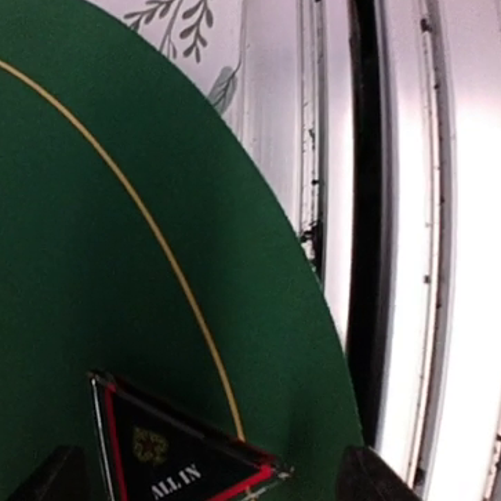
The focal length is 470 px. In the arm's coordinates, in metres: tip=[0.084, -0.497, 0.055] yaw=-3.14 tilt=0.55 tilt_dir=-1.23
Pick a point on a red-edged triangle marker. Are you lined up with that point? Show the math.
Red-edged triangle marker: pixel (177, 472)
Going straight down, the gripper lands at: (241, 414)
Gap right in the image ≈ -0.019 m
Gap up in the image ≈ -0.019 m
Image right, in the arm's axes = (cos(yaw), sin(yaw)) = (cos(-3.14), sin(-3.14)) = (-1.000, -0.002)
Image up, in the arm's axes = (-sin(yaw), cos(yaw)) = (0.002, -1.000)
Move = gap right × image right + gap up × image up = -0.019 × (-1.000, -0.002) + (-0.019) × (0.002, -1.000) = (0.019, 0.019) m
Goal = tip + move = (0.084, -0.497) + (0.019, 0.019) = (0.103, -0.478) m
Length of the move = √(0.019² + 0.019²) = 0.027 m
Lined up (within 0.02 m)? 0.027 ≥ 0.02, so no
